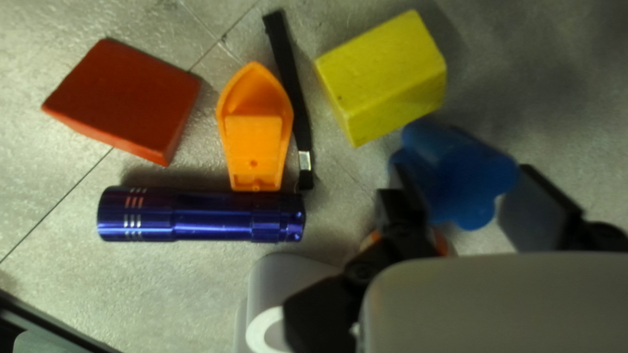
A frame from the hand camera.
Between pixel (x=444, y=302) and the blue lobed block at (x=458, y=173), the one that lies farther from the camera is the blue lobed block at (x=458, y=173).
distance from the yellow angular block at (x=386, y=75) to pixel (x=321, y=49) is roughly 0.04 m
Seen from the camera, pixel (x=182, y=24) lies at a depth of 0.14 m.
